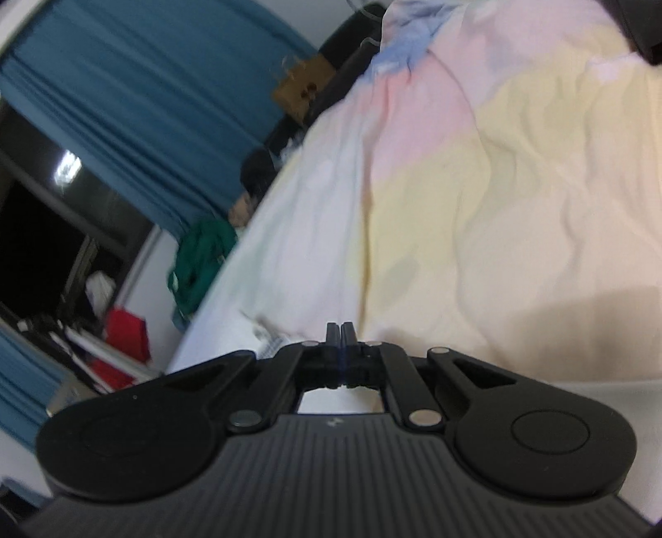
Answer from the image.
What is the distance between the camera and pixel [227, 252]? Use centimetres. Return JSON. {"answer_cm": 120}
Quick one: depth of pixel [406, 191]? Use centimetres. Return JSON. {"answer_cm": 27}
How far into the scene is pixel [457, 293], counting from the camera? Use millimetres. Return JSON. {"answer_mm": 177}
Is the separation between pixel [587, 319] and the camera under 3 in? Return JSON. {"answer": false}
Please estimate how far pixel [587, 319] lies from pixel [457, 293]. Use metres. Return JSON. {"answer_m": 0.08}
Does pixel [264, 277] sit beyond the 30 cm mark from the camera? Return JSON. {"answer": true}
